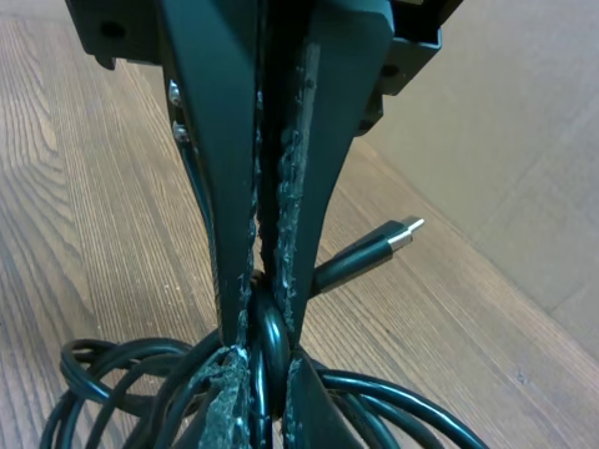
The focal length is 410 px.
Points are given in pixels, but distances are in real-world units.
Q: What's the straight distance from the point at x=340, y=71 over to the point at x=513, y=190?
A: About 0.579 m
Q: Report the depth value at the point at x=368, y=21.
A: About 0.086 m
Q: What's the distance to the point at x=513, y=190 from the camera position?
A: About 0.585 m
Q: The point at x=251, y=369 and the point at x=550, y=145: which is further from the camera?
A: The point at x=550, y=145
Q: Estimate depth: the point at x=286, y=379.
A: About 0.085 m
Q: I'm trying to figure out if the point at x=408, y=208 or the point at x=340, y=71 is closer to the camera. Which?
A: The point at x=340, y=71
